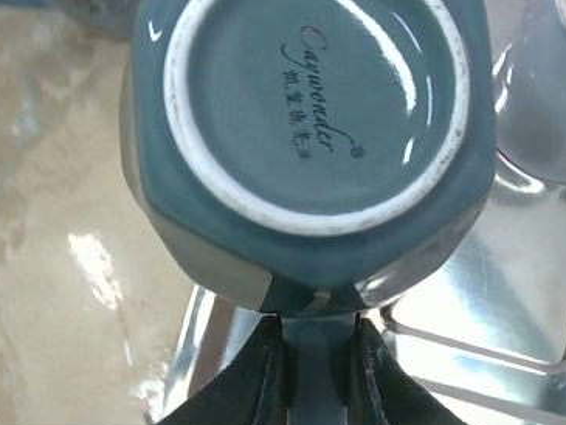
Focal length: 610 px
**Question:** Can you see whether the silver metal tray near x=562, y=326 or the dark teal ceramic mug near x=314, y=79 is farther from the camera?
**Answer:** silver metal tray

